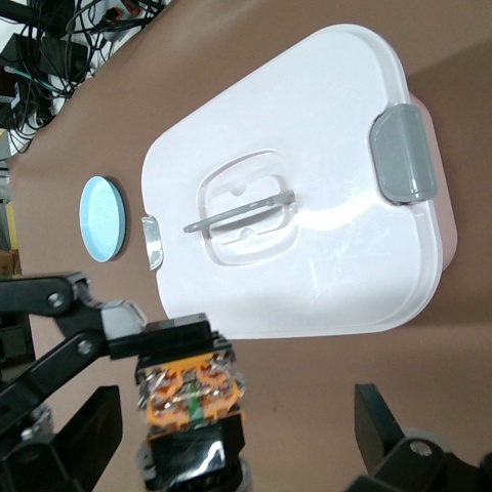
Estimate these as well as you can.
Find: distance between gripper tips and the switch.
0.032 m
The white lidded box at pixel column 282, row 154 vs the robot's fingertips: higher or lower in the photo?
higher
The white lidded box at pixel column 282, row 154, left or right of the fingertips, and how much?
right: 0.028 m
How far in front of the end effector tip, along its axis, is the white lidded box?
0.186 m
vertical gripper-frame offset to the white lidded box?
up: 0.118 m
